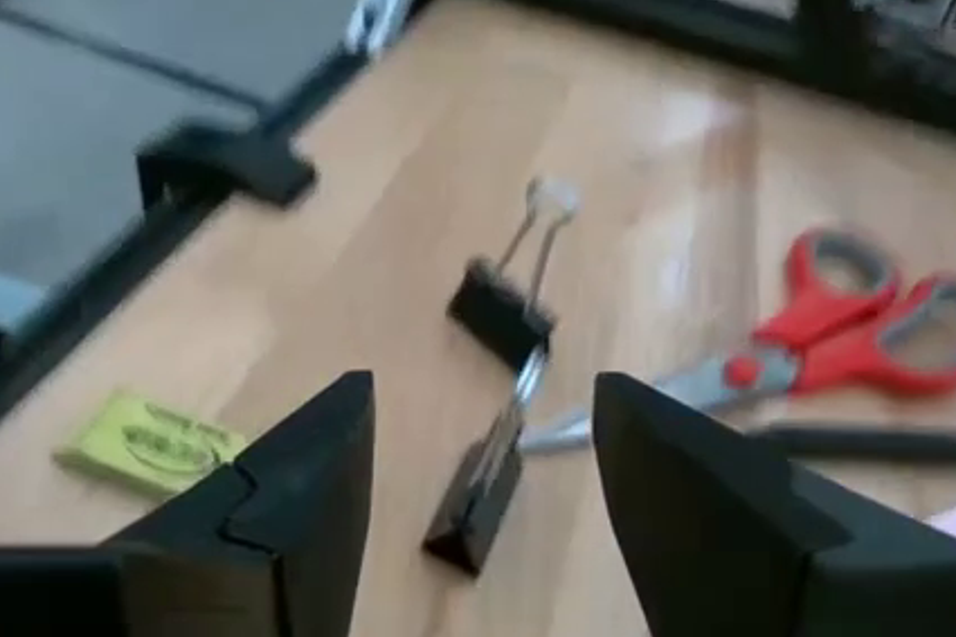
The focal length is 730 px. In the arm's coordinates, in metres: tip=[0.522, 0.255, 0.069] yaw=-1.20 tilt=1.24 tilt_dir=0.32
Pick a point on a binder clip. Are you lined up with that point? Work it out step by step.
Binder clip: pixel (480, 498)
Going straight down, the gripper lands at: (417, 624)
Error right in the picture ≈ 0.012 m
Error up in the picture ≈ 0.021 m
Picture right, in the arm's axes = (cos(yaw), sin(yaw)) = (cos(-1.20), sin(-1.20)) = (0.362, -0.932)
Picture up, in the arm's axes = (-sin(yaw), cos(yaw)) = (0.932, 0.362)
Move = error right * picture right + error up * picture up = 0.012 * (0.362, -0.932) + 0.021 * (0.932, 0.362) = (0.024, -0.004) m
New position = tip + move = (0.522, 0.255) + (0.024, -0.004) = (0.546, 0.251) m
Distance to move = sqrt(0.024^2 + (-0.004)^2) = 0.024 m
Lined up (within 0.02 m)? 0.024 >= 0.02, so no
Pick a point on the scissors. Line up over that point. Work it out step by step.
Scissors: pixel (860, 327)
Going straight down, the gripper lands at: (417, 624)
Error right in the picture ≈ 0.146 m
Error up in the picture ≈ 0.100 m
Picture right, in the arm's axes = (cos(yaw), sin(yaw)) = (cos(-1.20), sin(-1.20)) = (0.362, -0.932)
Picture up, in the arm's axes = (-sin(yaw), cos(yaw)) = (0.932, 0.362)
Move = error right * picture right + error up * picture up = 0.146 * (0.362, -0.932) + 0.100 * (0.932, 0.362) = (0.146, -0.100) m
New position = tip + move = (0.522, 0.255) + (0.146, -0.100) = (0.668, 0.155) m
Distance to move = sqrt(0.146^2 + (-0.100)^2) = 0.177 m
Lined up already (within 0.02 m)? 0.177 >= 0.02, so no
